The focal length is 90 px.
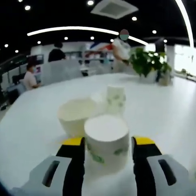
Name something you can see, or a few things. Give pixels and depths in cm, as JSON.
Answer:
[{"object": "potted plant", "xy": [146, 61], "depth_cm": 52.7}, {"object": "upside-down paper cup", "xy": [106, 131], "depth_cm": 8.3}]

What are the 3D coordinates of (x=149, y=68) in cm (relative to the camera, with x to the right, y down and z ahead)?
(39.1, -23.2, 55.6)

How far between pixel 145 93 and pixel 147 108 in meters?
0.17

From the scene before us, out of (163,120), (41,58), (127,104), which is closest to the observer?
(163,120)

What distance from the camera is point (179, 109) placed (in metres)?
0.23

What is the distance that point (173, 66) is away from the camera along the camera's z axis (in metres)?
3.20

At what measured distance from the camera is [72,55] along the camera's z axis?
4.37 m

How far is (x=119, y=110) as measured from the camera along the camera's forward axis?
9.95 inches

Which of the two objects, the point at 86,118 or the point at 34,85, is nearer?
the point at 86,118

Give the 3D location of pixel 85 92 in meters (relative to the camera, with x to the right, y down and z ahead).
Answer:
(-0.065, -0.027, 0.465)

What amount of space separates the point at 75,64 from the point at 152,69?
0.84 m

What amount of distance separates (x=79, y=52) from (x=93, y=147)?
17.428ft

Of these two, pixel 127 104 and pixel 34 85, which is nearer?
pixel 127 104

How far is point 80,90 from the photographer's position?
50.8 centimetres

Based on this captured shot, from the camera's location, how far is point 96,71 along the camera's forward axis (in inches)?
105.92

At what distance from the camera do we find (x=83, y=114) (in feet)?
0.41

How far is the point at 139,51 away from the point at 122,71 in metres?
0.77

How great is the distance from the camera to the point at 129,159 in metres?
0.12
